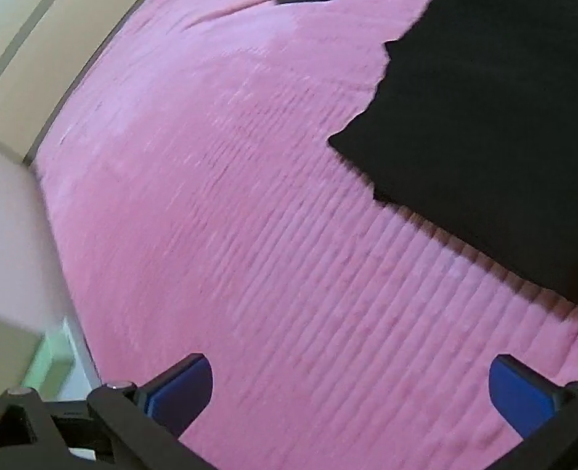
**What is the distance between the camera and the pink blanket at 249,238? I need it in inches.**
The distance between the lens and the pink blanket at 249,238 is 23.2 inches.

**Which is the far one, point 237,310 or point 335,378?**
Between point 335,378 and point 237,310, the one that lies farther from the camera is point 237,310.

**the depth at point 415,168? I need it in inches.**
Along the camera's viewing axis, point 415,168 is 18.4 inches out.

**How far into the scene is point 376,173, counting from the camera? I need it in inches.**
Point 376,173 appears at a camera distance of 19.6 inches.

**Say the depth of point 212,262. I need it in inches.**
The image puts point 212,262 at a depth of 24.4 inches.

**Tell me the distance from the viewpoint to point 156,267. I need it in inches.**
The range from the camera to point 156,267 is 27.9 inches.

